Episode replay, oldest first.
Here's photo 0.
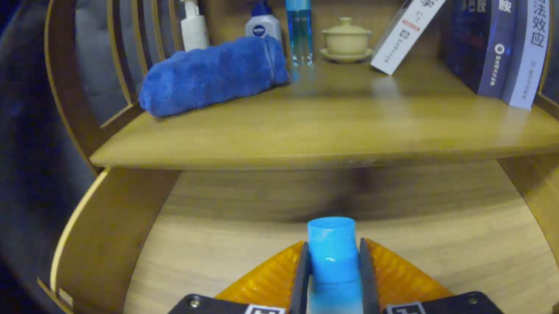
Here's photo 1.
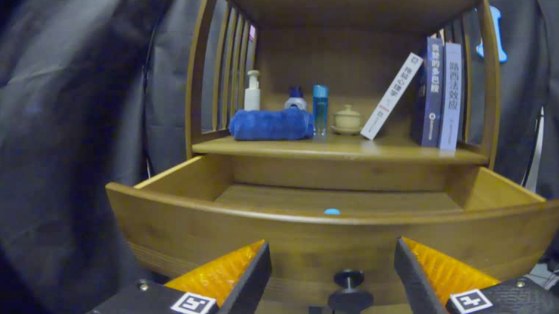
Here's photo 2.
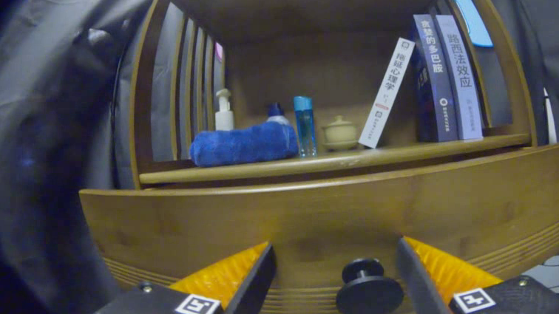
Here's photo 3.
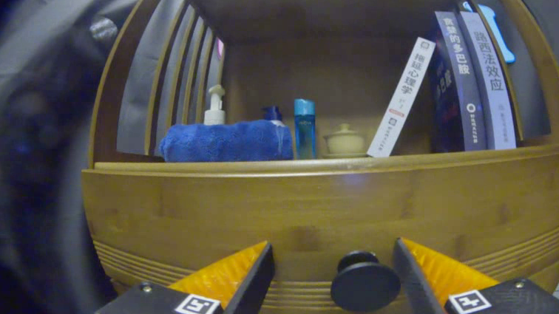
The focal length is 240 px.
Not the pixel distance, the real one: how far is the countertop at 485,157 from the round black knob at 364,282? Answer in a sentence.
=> The straight-line distance between the countertop at 485,157 and the round black knob at 364,282 is 13.4 cm.
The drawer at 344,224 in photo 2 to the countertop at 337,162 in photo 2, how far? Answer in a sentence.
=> In the real scene, the drawer at 344,224 in photo 2 and the countertop at 337,162 in photo 2 are separated by 10.4 cm, point to point.
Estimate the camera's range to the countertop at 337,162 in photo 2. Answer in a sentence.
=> The camera is separated from the countertop at 337,162 in photo 2 by 23.8 cm.
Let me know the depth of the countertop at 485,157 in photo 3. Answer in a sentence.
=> The countertop at 485,157 in photo 3 sits 13.1 cm from the camera.
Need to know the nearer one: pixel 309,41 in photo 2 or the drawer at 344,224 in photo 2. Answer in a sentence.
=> Comparing pixel 309,41 in photo 2 and the drawer at 344,224 in photo 2, the smaller distance from the camera belongs to the drawer at 344,224 in photo 2.
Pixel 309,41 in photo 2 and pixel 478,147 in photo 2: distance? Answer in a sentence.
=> Pixel 309,41 in photo 2 and pixel 478,147 in photo 2 sit about 54.5 cm from each other.
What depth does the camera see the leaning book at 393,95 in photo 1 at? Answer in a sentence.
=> The depth of the leaning book at 393,95 in photo 1 is 48.6 cm.
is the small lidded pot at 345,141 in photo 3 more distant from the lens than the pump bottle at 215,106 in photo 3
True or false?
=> False.
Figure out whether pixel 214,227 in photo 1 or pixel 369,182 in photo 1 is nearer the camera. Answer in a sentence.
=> Between pixel 214,227 in photo 1 and pixel 369,182 in photo 1, the nearer to the camera turns out to be pixel 214,227 in photo 1.
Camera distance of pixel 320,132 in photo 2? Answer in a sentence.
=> The z-distance from the camera to pixel 320,132 in photo 2 is 59.5 cm.
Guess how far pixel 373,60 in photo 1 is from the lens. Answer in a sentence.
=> The camera sees pixel 373,60 in photo 1 at a depth of 63.4 cm.
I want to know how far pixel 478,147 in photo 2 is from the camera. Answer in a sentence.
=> The estimated depth of pixel 478,147 in photo 2 from the camera is 20.6 cm.
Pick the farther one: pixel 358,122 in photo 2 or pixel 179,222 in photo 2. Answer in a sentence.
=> Of pixel 358,122 in photo 2 and pixel 179,222 in photo 2, the one sitting further away is pixel 358,122 in photo 2.
